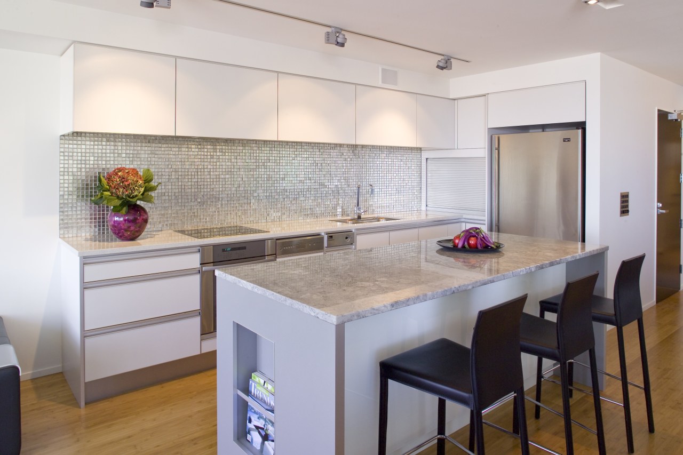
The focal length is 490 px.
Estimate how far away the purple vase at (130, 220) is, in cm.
321.3
